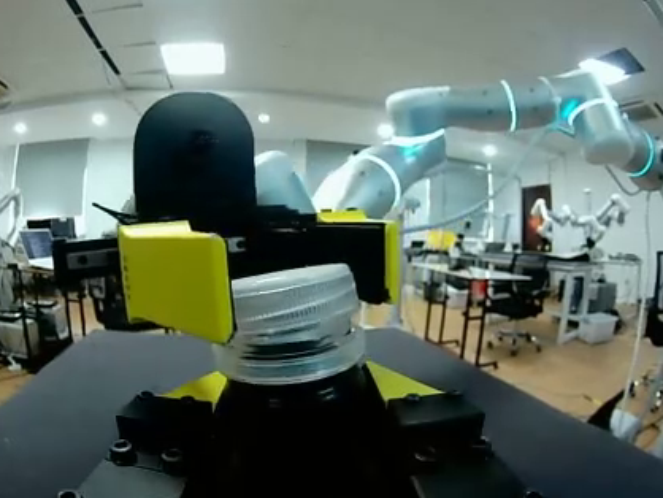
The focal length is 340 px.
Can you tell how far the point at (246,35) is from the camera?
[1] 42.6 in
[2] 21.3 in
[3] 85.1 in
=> [3]
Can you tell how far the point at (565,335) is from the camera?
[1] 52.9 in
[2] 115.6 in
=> [2]
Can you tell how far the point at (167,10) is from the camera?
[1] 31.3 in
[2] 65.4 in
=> [2]
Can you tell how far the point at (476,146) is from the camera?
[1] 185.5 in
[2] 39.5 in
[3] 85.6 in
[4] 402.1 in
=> [1]
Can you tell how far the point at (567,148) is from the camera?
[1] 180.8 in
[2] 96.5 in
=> [1]
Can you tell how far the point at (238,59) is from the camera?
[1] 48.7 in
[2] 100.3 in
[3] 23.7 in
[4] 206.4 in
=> [2]
